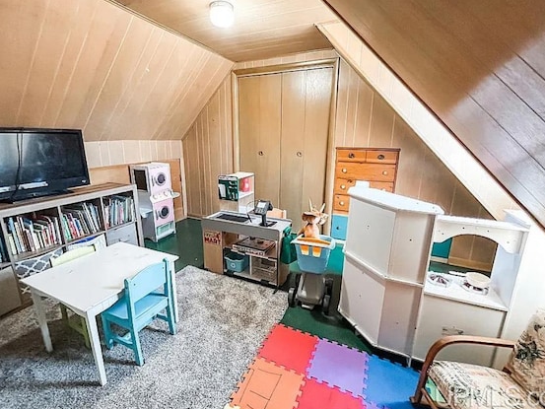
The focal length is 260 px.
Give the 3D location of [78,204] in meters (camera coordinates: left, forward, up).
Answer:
(2.23, 2.94, 0.00)

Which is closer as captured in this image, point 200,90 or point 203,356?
point 203,356

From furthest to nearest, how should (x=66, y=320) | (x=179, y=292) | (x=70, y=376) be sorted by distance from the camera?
(x=179, y=292) > (x=66, y=320) > (x=70, y=376)

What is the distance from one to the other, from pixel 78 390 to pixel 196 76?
3.53 meters

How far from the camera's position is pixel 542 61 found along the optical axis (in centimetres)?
52

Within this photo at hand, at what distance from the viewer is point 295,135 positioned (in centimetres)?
382

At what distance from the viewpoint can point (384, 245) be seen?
72.2 inches

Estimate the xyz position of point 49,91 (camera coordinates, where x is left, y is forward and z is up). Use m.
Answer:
(2.11, 2.41, 1.07)

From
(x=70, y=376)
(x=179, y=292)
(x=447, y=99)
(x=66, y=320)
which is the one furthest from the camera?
(x=179, y=292)

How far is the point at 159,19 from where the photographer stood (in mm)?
2418

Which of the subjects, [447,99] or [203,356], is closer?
[447,99]

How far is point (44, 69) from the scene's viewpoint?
2203 millimetres

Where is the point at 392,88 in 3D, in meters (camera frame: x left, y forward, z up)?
(-1.23, 2.69, 1.20)

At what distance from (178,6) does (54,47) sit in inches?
42.3

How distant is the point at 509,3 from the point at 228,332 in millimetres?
2335

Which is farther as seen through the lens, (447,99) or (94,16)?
(94,16)

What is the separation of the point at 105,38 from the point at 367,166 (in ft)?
10.3

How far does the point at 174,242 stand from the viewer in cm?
390

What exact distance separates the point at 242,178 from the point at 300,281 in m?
1.49

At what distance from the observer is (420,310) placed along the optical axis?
70.4 inches

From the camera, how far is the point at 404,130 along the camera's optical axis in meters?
3.20

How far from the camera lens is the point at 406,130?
3.19 metres

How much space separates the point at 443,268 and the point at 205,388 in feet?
10.0
